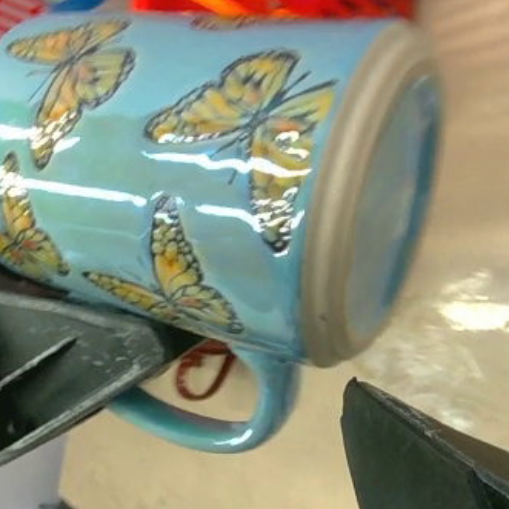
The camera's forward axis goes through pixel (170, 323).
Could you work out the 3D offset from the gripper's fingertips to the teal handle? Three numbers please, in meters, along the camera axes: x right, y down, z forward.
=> 0.008, 0.015, 0.038
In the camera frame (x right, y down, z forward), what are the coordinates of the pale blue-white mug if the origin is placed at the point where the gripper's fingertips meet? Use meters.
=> 0.011, -0.047, -0.027
